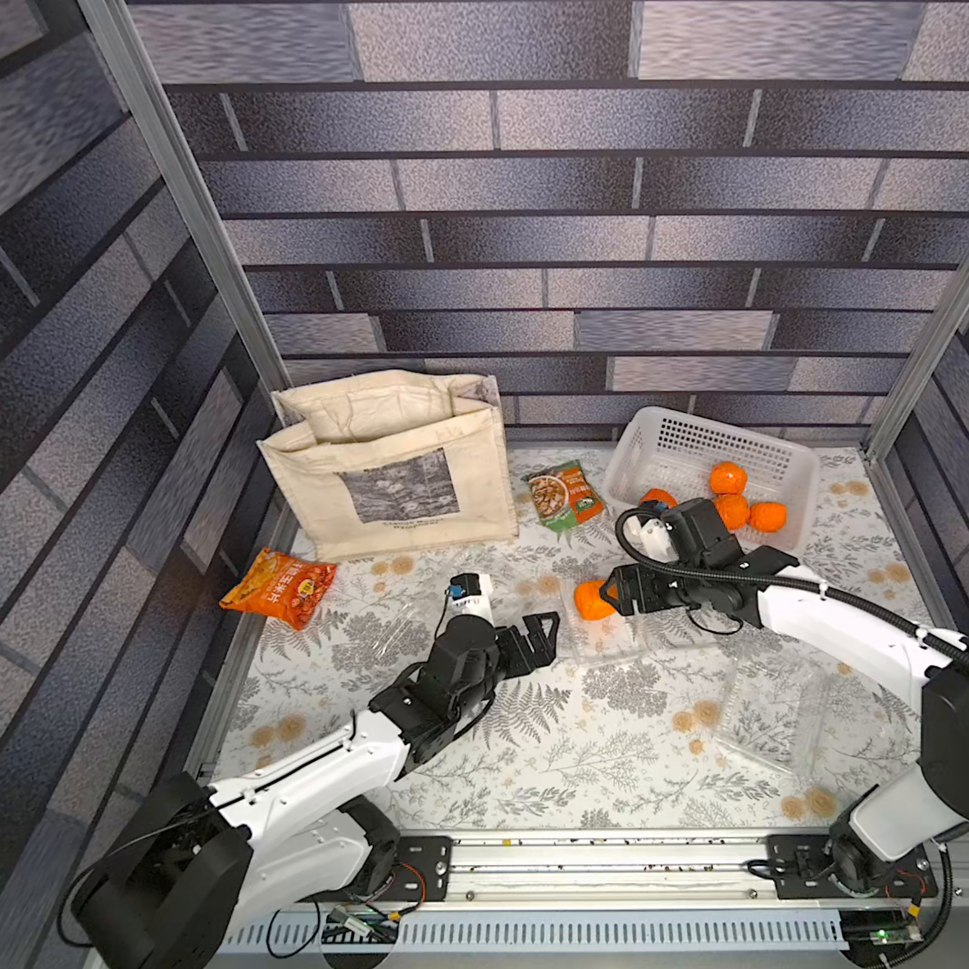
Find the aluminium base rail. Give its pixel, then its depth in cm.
(616, 891), 74.9 cm
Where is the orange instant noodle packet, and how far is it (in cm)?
(288, 588), 97.4 cm
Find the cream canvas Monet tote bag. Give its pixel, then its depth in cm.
(371, 462), 86.9 cm
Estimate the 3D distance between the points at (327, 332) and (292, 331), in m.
0.064
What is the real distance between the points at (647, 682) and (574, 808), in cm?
21.0
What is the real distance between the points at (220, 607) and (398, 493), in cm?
34.0
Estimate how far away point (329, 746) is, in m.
0.544
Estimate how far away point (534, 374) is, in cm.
114.6
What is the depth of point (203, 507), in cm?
92.6
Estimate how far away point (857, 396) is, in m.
1.193
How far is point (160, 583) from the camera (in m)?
0.817
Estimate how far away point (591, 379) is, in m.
1.161
